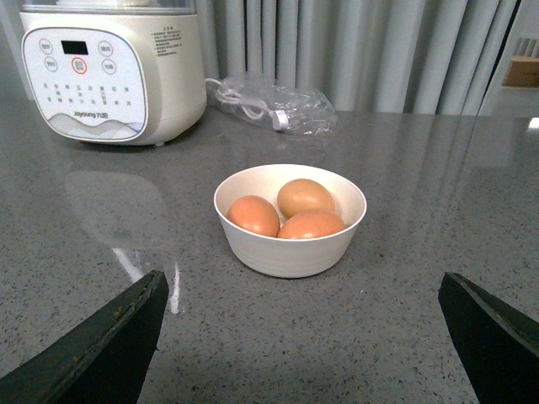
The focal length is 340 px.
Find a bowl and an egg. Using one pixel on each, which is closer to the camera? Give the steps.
Bowl: pixel (275, 257), depth ≈ 23.1 cm
Egg: pixel (251, 212), depth ≈ 25.6 cm
Comparison: 23.1 < 25.6
Closer: bowl
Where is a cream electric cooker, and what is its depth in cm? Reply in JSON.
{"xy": [114, 71], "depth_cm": 38.8}
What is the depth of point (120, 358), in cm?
7.5
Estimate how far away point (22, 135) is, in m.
0.510
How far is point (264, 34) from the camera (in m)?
0.601
